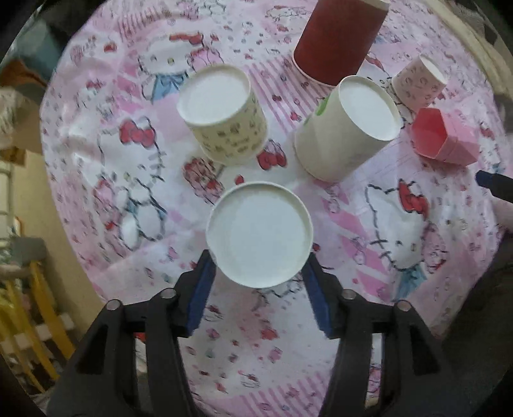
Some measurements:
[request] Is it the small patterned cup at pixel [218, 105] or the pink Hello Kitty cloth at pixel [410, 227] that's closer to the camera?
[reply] the small patterned cup
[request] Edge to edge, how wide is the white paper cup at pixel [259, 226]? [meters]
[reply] 0.050 meters
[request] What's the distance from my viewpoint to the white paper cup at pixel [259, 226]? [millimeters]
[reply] 90 millimeters
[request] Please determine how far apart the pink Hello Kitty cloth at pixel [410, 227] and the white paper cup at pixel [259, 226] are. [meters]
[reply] 0.172 meters
